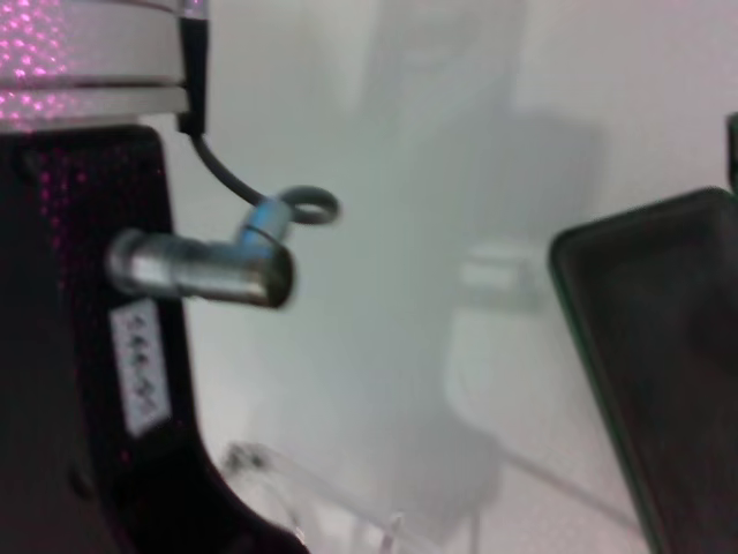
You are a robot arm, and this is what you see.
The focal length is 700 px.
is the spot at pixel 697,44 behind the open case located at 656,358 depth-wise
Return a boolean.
True
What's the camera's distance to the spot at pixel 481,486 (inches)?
Depth: 9.8 in.
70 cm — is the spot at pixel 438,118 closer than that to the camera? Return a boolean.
True
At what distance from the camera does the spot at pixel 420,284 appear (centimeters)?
Estimated at 27.1 cm.
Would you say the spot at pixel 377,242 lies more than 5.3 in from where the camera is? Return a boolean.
True
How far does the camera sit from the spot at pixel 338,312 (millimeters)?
Looks like 273 mm.
